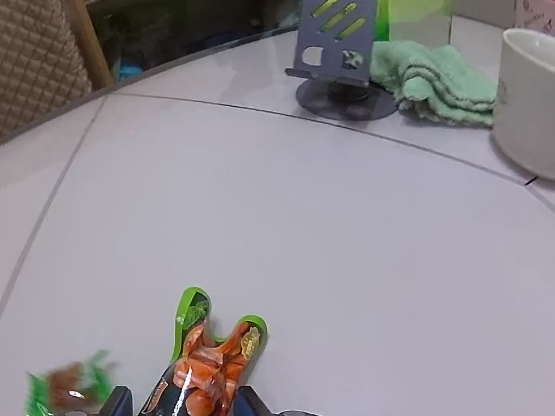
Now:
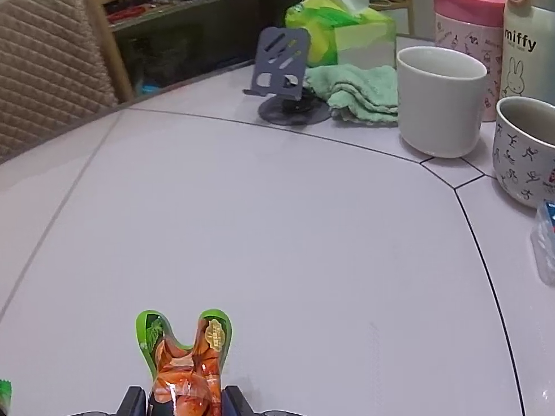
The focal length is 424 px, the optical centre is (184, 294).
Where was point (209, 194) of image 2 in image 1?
[257, 230]
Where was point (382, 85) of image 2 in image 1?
[454, 71]
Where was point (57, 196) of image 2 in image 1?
[23, 226]
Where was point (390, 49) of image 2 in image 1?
[446, 26]
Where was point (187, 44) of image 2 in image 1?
[168, 20]
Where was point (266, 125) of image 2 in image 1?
[310, 118]
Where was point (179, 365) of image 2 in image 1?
moved
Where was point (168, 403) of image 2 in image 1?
moved
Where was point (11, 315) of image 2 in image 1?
out of view
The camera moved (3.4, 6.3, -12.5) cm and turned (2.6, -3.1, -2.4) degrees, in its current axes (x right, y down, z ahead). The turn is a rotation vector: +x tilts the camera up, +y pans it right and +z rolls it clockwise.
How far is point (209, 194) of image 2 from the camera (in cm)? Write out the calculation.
In image 1: (257, 230)
Lens distortion: small
Corrected for the turn = (257, 230) rotated by (-2.6, 3.1, 2.4) degrees = (283, 253)
Shift in x = 283 - 209 = 74 px
Pixels from centre = 283 - 184 = 99 px
Depth = (focal length · move right - pixels from centre · move ahead) / shift = (424 · 3.4 - 99 · (-12.5)) / 74 = (1441.6 - (-1237.5)) / 74 = 2679.1 / 74 = 36.2 cm
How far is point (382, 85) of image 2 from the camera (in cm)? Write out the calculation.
In image 1: (454, 71)
Lens distortion: too large to triangulate
Depth ≈ 38.1 cm
